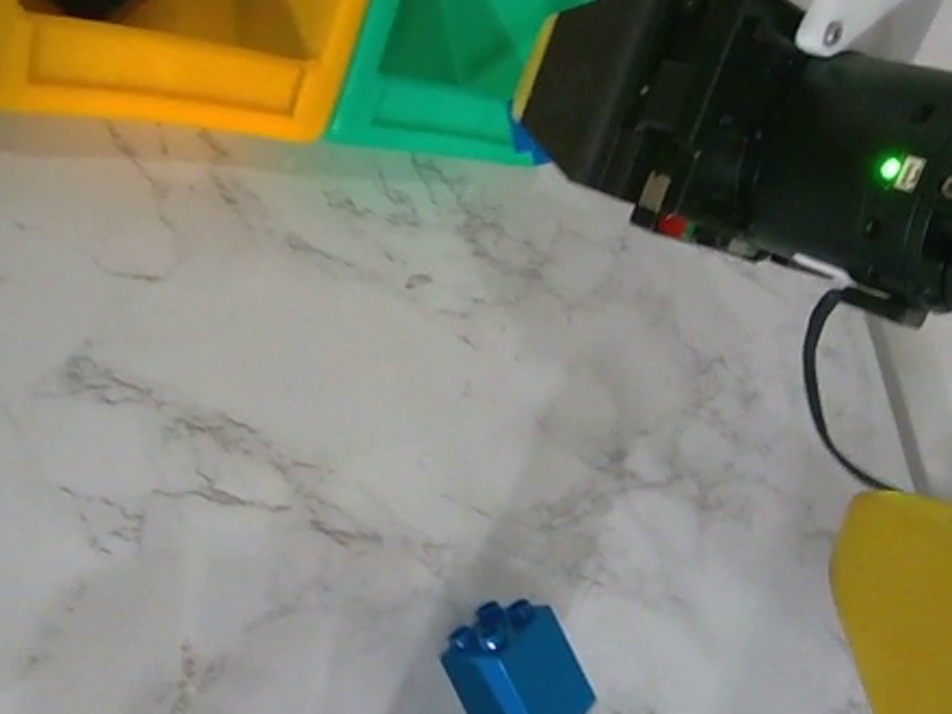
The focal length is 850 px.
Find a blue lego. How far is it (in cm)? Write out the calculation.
Pixel: (511, 665)
Opposite edges: (466, 707), (574, 653)
Span in the image = sqrt((574 - 466)**2 + (707 - 653)**2) = 121 px
Real span ~ 4.3 cm
Depth = focal length * real span / span in the image = 850 * 4.3 / 121 = 30.2 cm
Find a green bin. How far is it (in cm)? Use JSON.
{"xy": [453, 27], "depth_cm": 41.4}
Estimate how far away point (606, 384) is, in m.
0.408
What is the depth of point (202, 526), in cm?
26.6
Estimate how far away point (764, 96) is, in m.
0.218
